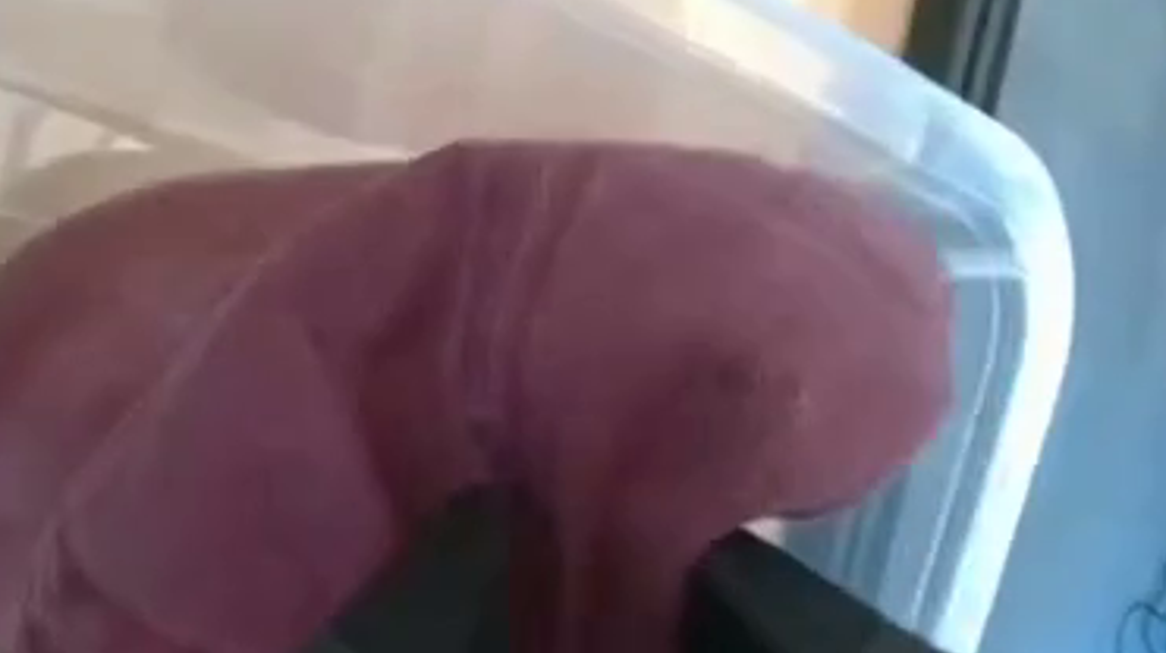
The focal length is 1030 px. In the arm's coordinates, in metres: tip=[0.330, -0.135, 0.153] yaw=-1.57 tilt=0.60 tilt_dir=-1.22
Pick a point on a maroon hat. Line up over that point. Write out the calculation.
Maroon hat: at (394, 469)
Going straight down, the gripper lands at: (139, 357)
Offset right in the image ≈ -0.016 m, ignoring height (the point only appears right of the landing spot because of the viewpoint)
Offset up in the image ≈ 0.009 m, ignoring height (the point only appears below the landing spot because of the viewpoint)
Image right, in the arm's axes = (cos(yaw), sin(yaw)) = (cos(-1.57), sin(-1.57)) = (0.001, -1.000)
Image up, in the arm's axes = (-sin(yaw), cos(yaw)) = (1.000, 0.001)
Move = offset right × image right + offset up × image up = -0.016 × (0.001, -1.000) + 0.009 × (1.000, 0.001) = (0.009, 0.016) m
Goal = tip + move = (0.330, -0.135) + (0.009, 0.016) = (0.339, -0.119) m
Distance to move = √(0.009² + 0.016²) = 0.018 m
Already lined up (within 0.02 m)? 0.018 < 0.02, so yes
